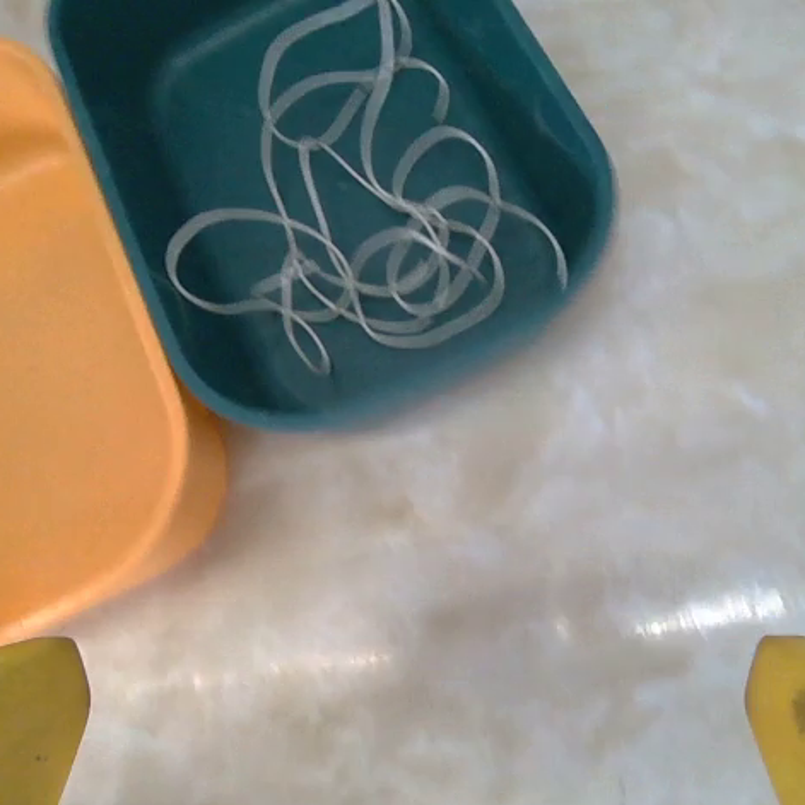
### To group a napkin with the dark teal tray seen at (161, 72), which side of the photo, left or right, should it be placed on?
left

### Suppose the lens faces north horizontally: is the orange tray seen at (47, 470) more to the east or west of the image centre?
west

